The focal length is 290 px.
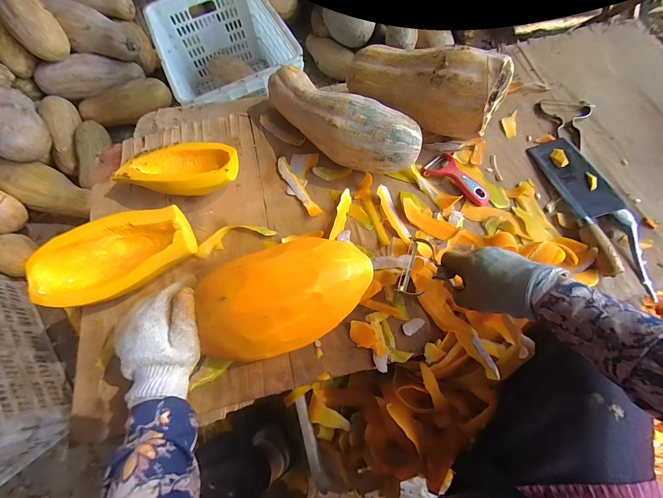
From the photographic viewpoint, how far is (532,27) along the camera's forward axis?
1.187m

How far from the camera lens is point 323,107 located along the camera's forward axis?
504mm

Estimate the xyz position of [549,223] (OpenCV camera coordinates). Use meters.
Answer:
(0.375, -0.043, 0.504)

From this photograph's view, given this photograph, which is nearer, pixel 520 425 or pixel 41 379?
pixel 520 425

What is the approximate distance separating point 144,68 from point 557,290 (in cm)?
141.8

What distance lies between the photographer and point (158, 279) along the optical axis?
0.502m

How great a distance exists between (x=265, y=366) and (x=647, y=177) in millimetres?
739

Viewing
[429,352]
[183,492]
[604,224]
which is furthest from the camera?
[604,224]

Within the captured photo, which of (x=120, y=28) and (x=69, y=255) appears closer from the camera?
(x=69, y=255)

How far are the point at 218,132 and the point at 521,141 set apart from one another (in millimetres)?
612

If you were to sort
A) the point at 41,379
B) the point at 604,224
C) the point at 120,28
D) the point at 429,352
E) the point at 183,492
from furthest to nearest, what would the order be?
1. the point at 120,28
2. the point at 41,379
3. the point at 604,224
4. the point at 429,352
5. the point at 183,492

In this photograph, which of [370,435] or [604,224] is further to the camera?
[604,224]

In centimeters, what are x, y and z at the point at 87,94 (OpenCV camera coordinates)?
(-83.8, -52.9, 100.8)

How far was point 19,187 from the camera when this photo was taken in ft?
2.759

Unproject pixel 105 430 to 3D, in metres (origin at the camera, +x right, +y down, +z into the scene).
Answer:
(-0.321, 0.256, 0.416)

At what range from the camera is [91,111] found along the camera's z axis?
3.307 feet

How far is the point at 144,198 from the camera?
0.577 metres

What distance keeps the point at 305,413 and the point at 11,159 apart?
1.084 m

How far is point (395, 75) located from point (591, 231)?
0.421 meters

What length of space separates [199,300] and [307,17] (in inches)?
51.36

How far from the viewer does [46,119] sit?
948mm

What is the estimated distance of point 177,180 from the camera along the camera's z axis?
48.4 centimetres

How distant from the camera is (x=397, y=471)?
439 millimetres
